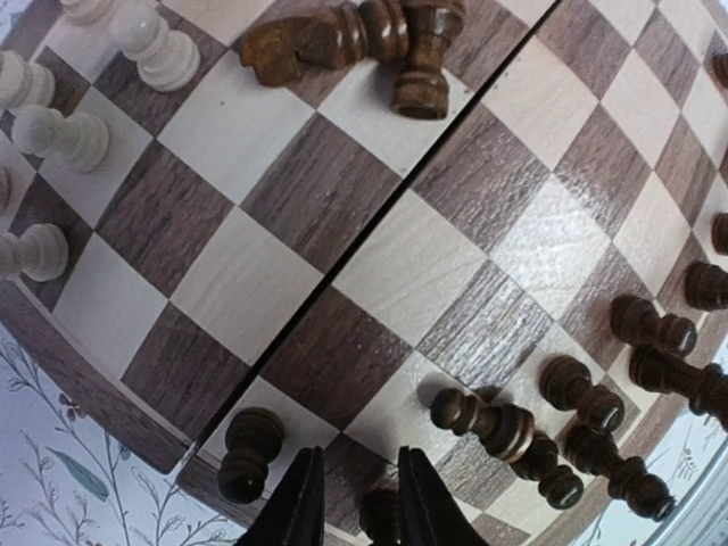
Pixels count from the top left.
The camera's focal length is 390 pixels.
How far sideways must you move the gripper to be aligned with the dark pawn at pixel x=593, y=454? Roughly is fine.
right by 3 in
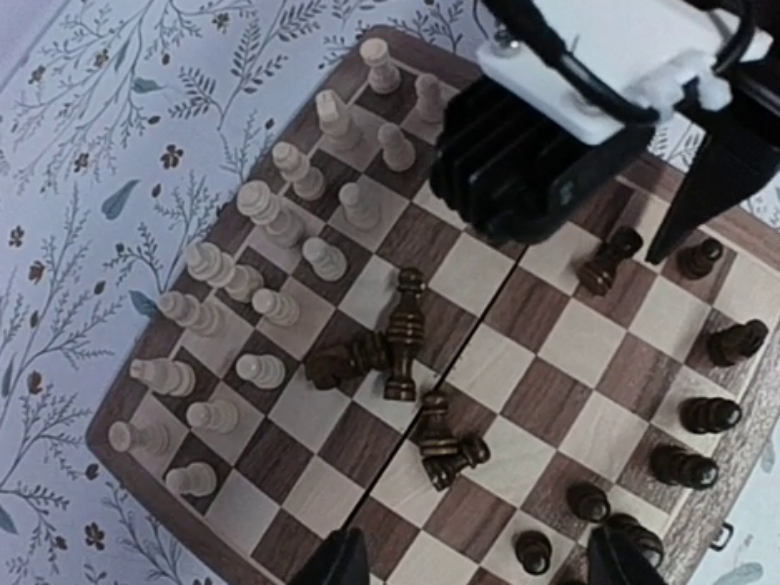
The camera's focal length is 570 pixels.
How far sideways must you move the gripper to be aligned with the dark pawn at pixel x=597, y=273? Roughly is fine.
right by 2 in
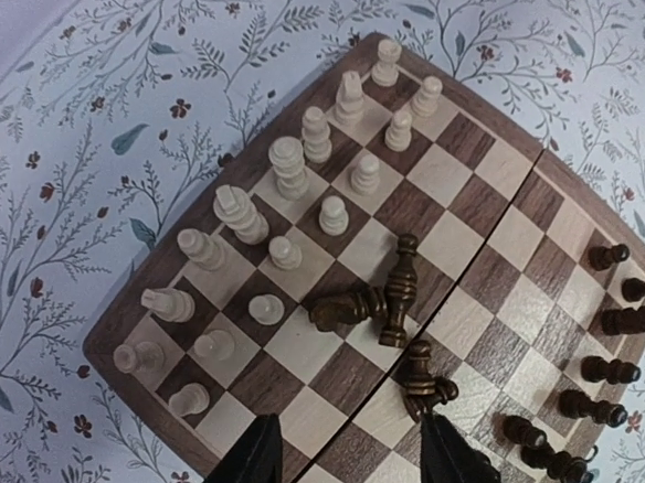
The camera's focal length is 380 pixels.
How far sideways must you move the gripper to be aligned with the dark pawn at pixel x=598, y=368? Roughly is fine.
right by 6 in
